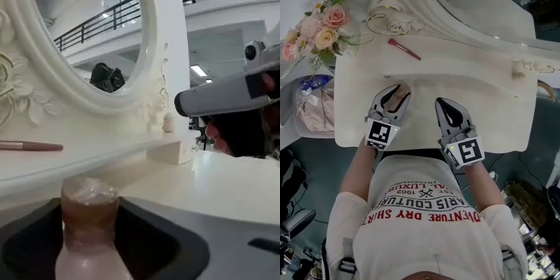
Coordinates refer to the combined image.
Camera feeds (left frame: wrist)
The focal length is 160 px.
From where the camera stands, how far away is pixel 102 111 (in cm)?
33.6

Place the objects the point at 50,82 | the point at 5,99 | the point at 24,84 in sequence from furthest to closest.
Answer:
1. the point at 50,82
2. the point at 24,84
3. the point at 5,99

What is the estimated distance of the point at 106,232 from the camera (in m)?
0.09

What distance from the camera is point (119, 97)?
0.38 metres

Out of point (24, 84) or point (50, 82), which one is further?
point (50, 82)

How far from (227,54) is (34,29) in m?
4.85

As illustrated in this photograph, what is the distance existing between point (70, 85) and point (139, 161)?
30.7cm

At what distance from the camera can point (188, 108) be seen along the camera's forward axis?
5.79 inches

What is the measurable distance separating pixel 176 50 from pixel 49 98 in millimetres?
704

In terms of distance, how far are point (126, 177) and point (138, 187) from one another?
0.05m

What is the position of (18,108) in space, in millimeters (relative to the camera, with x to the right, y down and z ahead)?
(-175, -45, 188)

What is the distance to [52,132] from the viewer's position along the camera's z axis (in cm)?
25.1

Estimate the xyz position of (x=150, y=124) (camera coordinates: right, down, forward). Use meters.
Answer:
(0.035, -0.051, 0.557)

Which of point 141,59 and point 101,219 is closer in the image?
point 101,219

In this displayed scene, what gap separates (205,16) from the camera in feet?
7.95

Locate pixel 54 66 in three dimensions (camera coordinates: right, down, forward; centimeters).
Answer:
(-13.3, -12.1, 22.0)

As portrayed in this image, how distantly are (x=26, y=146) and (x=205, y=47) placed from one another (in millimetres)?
4335

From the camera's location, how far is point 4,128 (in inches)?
6.84

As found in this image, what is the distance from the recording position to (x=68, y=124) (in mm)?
276

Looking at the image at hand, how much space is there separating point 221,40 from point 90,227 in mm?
3994

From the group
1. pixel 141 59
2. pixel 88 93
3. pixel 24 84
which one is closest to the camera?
pixel 24 84

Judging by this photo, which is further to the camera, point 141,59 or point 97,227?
point 141,59

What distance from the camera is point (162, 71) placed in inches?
22.82
